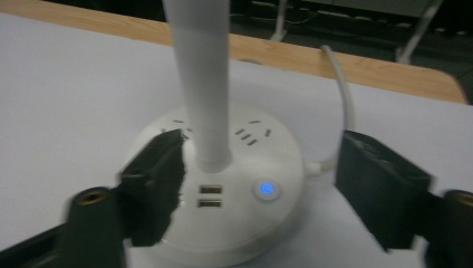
Prompt: Would you mind estimating how wide the round button is in m?
Response: Just about 0.016 metres.

Prompt: Along the viewing direction, how far away is the round button in m?
Response: About 0.143 metres.

